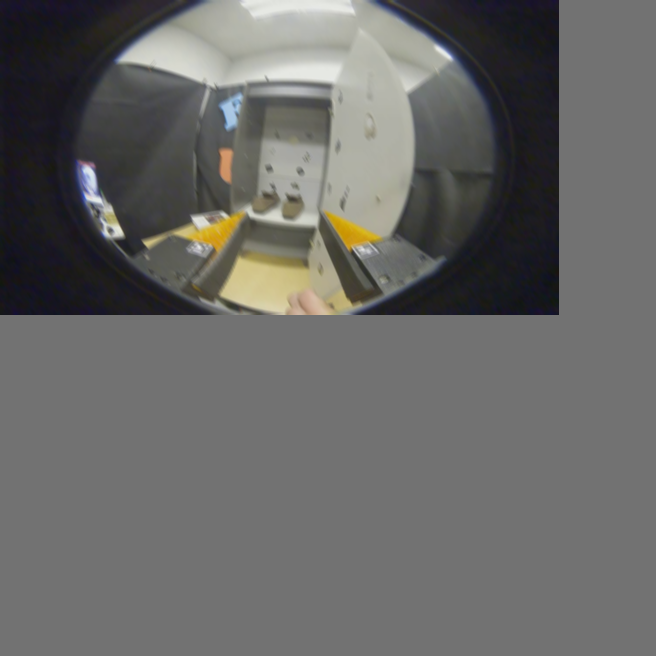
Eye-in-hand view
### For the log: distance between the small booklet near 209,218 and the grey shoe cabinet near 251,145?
64.7 cm

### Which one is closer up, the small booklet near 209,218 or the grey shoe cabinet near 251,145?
The grey shoe cabinet

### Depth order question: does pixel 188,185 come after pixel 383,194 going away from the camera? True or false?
True

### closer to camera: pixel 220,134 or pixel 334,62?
Pixel 220,134

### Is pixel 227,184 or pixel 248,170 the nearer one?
Pixel 248,170

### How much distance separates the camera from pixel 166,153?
85.4 cm

